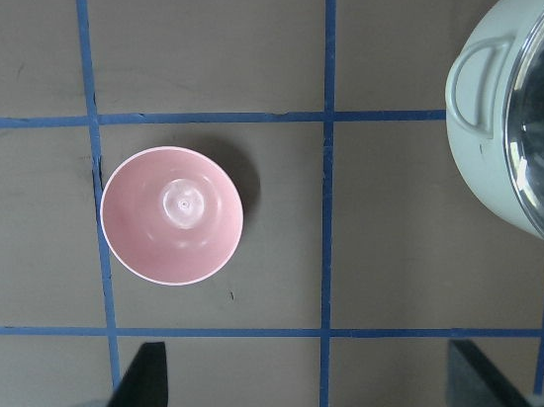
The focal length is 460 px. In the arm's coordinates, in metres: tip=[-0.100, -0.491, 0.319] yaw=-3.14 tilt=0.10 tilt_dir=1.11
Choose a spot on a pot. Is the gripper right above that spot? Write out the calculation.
Pot: at (514, 77)
Spot straight below the gripper: (293, 183)
Gap right in the picture ~ 0.156 m
Gap up in the picture ~ 0.101 m
Picture right, in the arm's axes = (cos(yaw), sin(yaw)) = (cos(-3.14), sin(-3.14)) = (-1.000, -0.002)
Picture up, in the arm's axes = (-sin(yaw), cos(yaw)) = (0.002, -1.000)
Move = gap right * picture right + gap up * picture up = 0.156 * (-1.000, -0.002) + 0.101 * (0.002, -1.000) = (-0.156, -0.101) m
Target = tip + move = (-0.100, -0.491) + (-0.156, -0.101) = (-0.256, -0.592) m
Length of the move = sqrt((-0.156)**2 + (-0.101)**2) = 0.186 m
Lined up (within 0.02 m)? 0.186 >= 0.02, so no
